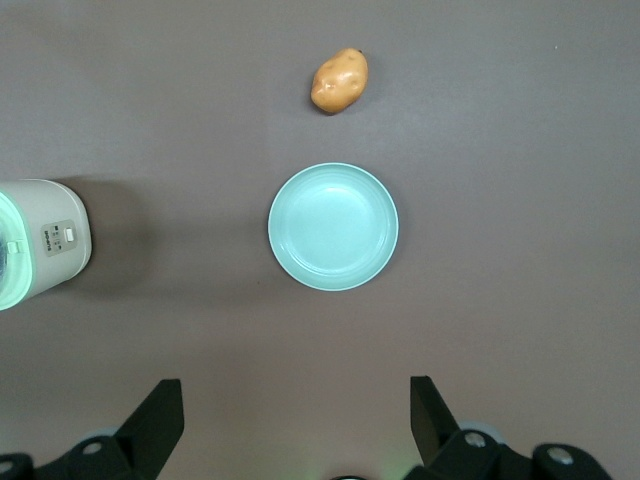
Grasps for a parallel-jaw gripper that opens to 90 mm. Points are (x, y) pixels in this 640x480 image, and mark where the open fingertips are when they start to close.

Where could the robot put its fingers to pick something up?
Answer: [[321, 58], [360, 107]]

